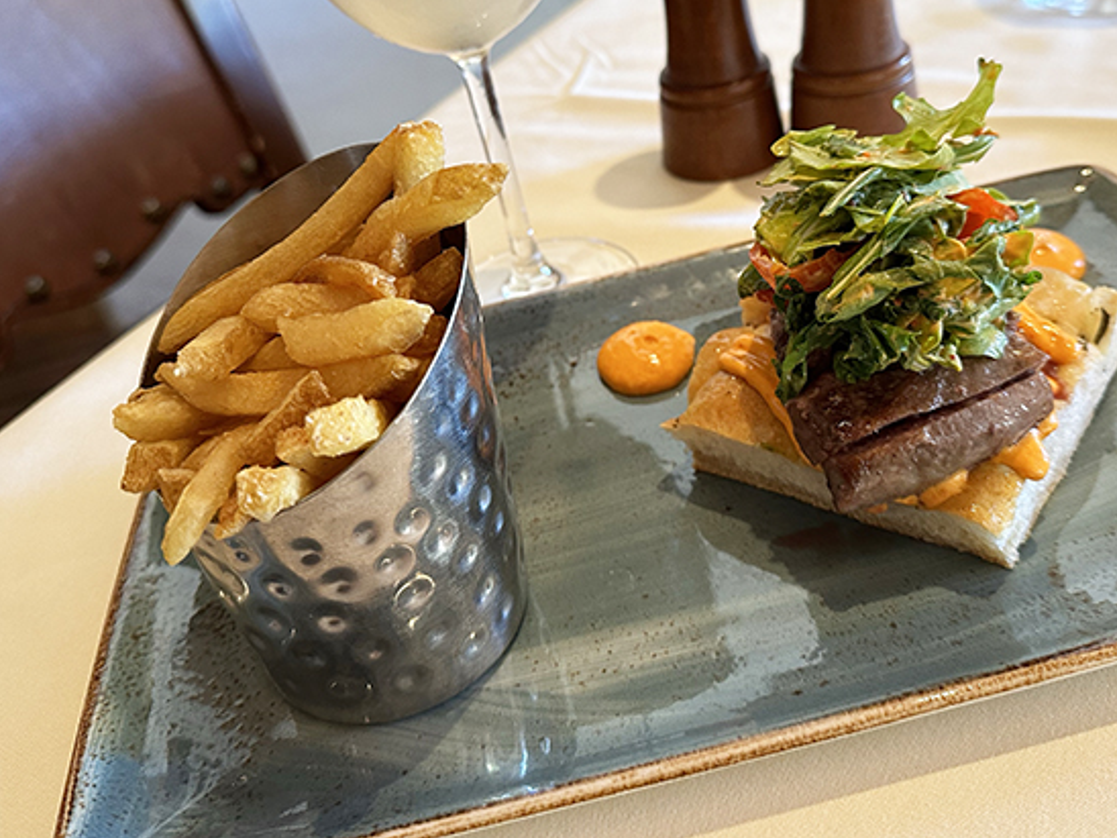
Has the hammered metal fry cup got more than 27 cm of space between it and the camera?
Answer:
yes
Which lies at the greater depth: the point at (51, 117) or the arugula salad garnish at (891, 243)?
Answer:
the point at (51, 117)
what is distance of the open-face steak sandwich to the camera
Give it in centimetres.
Answer:
37.2 cm
Compute the norm of the vector from the point at (500, 690) to the hammered metal fry cup at (376, 525). Give it in centimetres.
Answer:
5.6 cm
does the point at (76, 616) sit closer to the lens than the point at (337, 368) does
Answer:
no
What's the depth to the point at (500, 690), in centimetres?
Answer:
35.9 cm
I'm wondering how far the arugula salad garnish at (891, 243) is from the open-face steak sandwich at (903, 341). Give it in centimetres.
Answer:
2.6 cm
